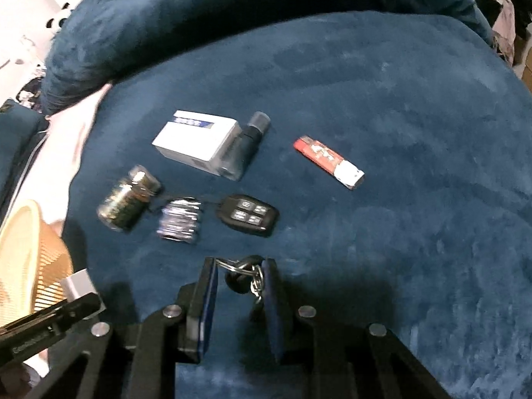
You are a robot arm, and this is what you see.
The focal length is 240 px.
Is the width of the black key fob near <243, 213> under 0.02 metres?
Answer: No.
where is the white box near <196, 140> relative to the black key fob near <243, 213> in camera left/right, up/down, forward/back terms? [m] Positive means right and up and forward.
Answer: -0.055, +0.087, +0.047
